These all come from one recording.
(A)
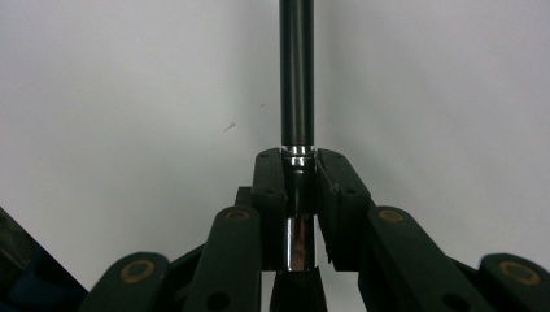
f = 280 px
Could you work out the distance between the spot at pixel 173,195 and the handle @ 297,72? Approx. 94mm.
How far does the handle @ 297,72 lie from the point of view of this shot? Approx. 85mm.
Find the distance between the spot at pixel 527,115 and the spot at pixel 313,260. Approx. 129mm.
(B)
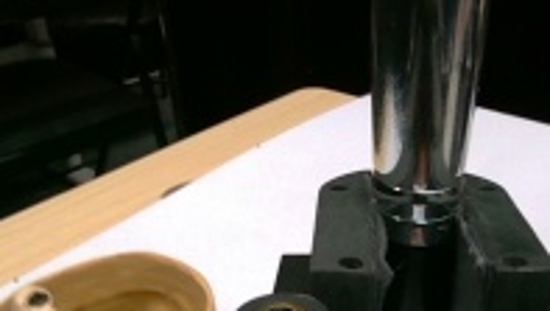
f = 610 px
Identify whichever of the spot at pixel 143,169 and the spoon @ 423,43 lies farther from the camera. The spot at pixel 143,169.
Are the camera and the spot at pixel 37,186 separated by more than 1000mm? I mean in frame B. Yes.
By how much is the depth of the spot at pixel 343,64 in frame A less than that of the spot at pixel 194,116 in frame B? 1506mm.
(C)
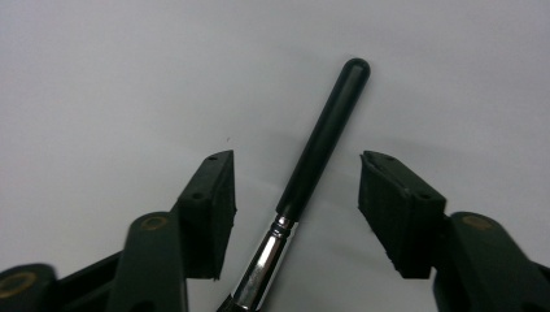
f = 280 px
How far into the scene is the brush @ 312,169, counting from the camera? Approx. 121mm.
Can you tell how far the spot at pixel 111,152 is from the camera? Approx. 139mm.
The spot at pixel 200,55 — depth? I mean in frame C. Approx. 131mm.
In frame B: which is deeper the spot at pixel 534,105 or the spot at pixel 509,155 The spot at pixel 534,105.
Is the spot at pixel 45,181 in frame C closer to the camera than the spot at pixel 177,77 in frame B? Yes.
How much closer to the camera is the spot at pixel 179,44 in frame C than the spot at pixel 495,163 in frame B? 325mm.
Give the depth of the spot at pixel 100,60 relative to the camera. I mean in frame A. Approx. 134mm.
